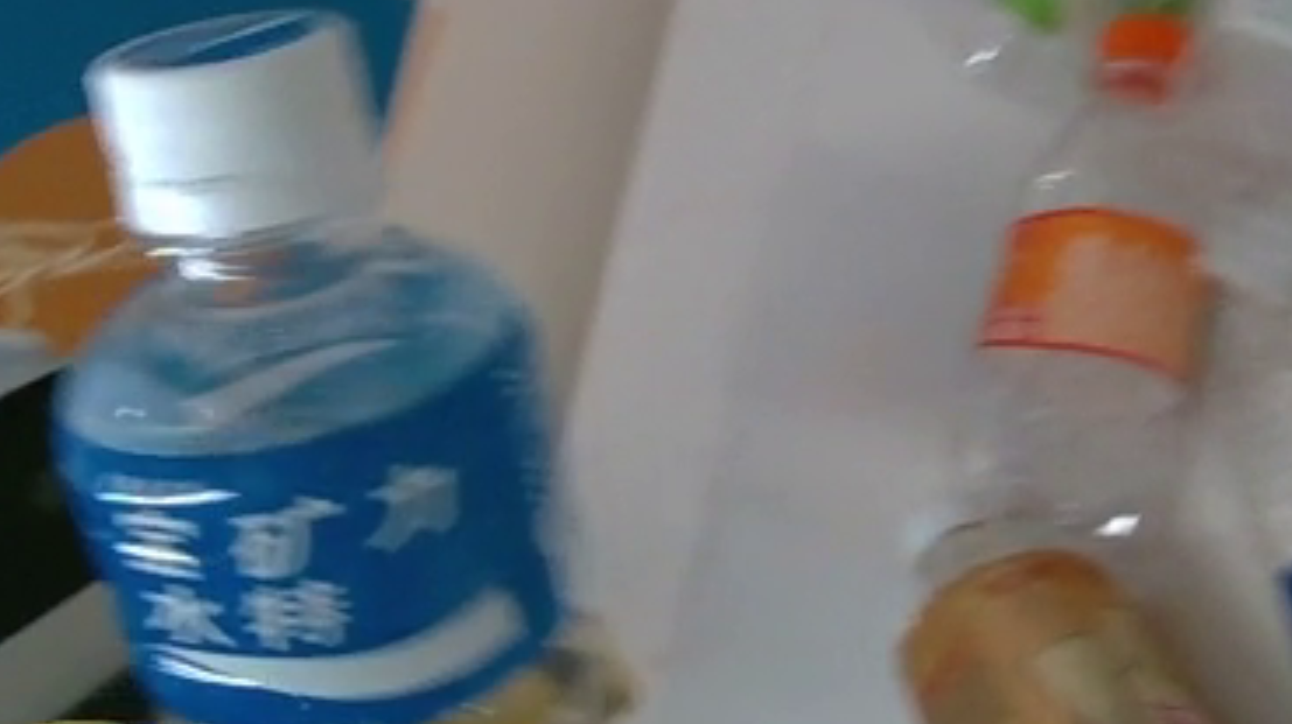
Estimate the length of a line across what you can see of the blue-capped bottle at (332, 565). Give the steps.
Real span ≈ 5.7 cm
Opposite edges: (125, 619), (559, 508)
Span in the image = √((559 - 125)² + (619 - 508)²) = 448 px
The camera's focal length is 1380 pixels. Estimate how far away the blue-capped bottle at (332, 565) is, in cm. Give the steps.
Distance = focal length · real span / span in the image = 1380 · 5.7 / 448 = 17.6 cm
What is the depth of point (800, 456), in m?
0.56
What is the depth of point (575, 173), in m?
0.84
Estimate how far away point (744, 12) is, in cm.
71.8
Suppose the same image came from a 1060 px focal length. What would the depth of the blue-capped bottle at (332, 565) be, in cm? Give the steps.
Distance = focal length · real span / span in the image = 1060 · 5.7 / 448 = 13.5 cm
